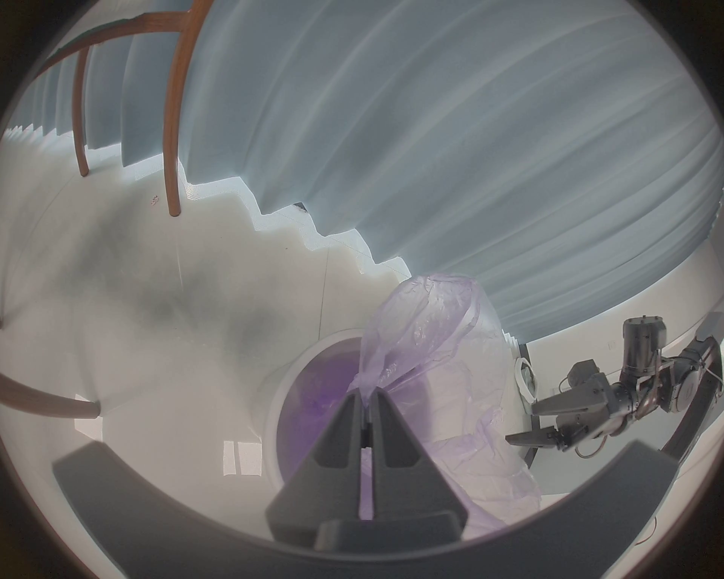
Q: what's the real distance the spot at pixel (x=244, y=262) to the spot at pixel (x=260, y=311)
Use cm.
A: The distance from the spot at pixel (x=244, y=262) to the spot at pixel (x=260, y=311) is 12.1 centimeters.
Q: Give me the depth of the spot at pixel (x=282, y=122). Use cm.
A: The estimated depth of the spot at pixel (x=282, y=122) from the camera is 29.8 centimeters.
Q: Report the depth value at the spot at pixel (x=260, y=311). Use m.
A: Relative to the camera, the spot at pixel (x=260, y=311) sits at a depth of 0.386 meters.
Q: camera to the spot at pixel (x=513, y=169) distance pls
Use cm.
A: In camera coordinates, the spot at pixel (x=513, y=169) has a depth of 31.5 centimeters.
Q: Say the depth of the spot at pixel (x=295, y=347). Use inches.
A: The spot at pixel (x=295, y=347) lies at roughly 15.9 inches from the camera.
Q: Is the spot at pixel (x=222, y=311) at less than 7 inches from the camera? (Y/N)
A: N
